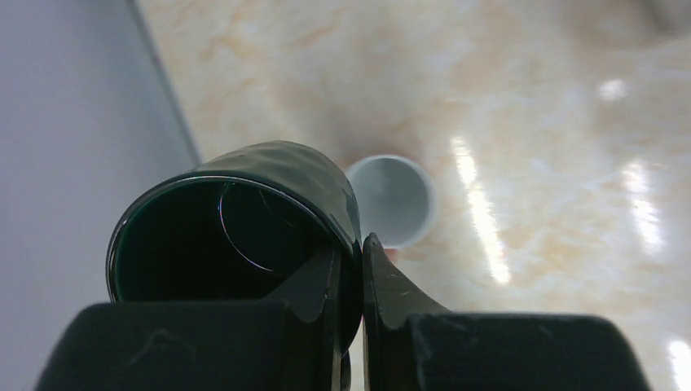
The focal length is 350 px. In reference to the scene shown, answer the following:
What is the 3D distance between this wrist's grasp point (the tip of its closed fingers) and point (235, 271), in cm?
7.7

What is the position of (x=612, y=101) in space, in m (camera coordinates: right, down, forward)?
(0.244, -0.088, 0.326)

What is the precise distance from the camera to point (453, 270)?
397 millimetres

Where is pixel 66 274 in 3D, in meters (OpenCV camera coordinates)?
(-0.256, 0.071, 0.313)

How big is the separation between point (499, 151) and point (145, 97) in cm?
43.1

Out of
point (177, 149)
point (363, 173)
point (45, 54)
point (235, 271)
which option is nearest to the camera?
point (235, 271)

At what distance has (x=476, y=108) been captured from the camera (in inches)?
13.96

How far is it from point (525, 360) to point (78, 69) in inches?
19.32

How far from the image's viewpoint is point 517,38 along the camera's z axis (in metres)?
0.33

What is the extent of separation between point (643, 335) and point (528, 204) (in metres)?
0.18

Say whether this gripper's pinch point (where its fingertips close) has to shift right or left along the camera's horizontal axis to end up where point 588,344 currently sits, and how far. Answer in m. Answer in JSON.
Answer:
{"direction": "right", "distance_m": 0.022}

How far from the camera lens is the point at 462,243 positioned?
0.39 m

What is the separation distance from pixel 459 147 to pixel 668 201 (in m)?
0.20

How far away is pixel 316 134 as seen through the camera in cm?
39.9

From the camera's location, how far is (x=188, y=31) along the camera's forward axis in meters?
0.41

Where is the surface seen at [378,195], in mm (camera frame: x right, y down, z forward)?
(24, 0, 306)

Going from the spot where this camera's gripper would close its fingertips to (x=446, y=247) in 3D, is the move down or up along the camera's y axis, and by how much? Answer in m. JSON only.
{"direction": "down", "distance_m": 0.038}

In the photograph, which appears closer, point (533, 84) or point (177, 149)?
point (533, 84)

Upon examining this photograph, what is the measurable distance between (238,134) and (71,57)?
18.8 centimetres

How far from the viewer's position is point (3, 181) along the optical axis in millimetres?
287

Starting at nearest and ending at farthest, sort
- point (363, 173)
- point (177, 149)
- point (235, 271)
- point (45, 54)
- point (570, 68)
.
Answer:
1. point (235, 271)
2. point (363, 173)
3. point (570, 68)
4. point (45, 54)
5. point (177, 149)

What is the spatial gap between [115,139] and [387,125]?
306mm

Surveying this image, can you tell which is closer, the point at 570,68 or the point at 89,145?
the point at 570,68

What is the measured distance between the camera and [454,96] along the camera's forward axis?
1.170 feet

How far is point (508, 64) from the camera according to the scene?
1.113 ft

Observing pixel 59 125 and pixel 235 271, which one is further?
pixel 59 125

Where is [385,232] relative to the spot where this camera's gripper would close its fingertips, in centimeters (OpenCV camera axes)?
(3.0, 1.3, 16.0)
